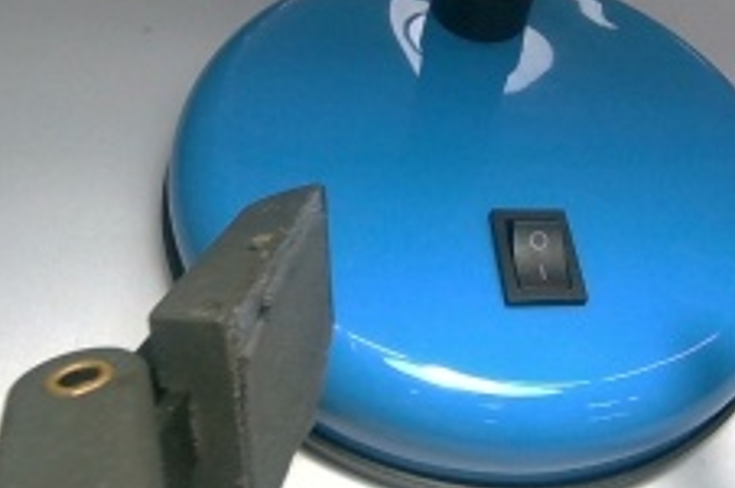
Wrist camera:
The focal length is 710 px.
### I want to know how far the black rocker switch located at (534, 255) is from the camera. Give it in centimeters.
13.3cm

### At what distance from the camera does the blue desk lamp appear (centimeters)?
15.0cm

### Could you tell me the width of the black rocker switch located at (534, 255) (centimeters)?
1.5cm

